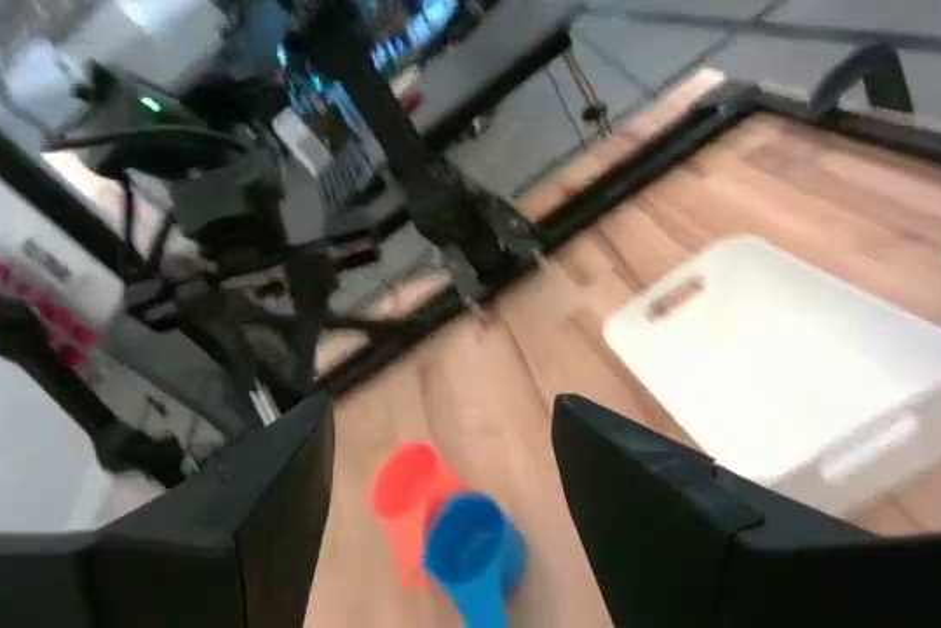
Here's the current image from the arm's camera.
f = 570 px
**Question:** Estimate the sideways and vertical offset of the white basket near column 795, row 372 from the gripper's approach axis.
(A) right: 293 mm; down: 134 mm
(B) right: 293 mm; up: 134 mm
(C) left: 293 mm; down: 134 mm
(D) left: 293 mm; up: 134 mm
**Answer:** (A)

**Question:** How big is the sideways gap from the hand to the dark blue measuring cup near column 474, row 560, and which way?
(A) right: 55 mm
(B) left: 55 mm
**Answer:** (A)

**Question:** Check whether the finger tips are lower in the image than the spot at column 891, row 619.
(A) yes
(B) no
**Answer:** (B)

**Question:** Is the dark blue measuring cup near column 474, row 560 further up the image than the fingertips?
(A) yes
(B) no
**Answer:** (B)

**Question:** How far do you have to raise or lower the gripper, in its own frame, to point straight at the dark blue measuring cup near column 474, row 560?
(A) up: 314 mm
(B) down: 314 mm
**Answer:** (B)

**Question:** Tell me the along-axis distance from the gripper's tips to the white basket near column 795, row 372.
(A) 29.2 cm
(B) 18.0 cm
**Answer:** (A)

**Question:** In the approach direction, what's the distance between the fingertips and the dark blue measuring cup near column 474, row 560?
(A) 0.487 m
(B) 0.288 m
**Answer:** (B)

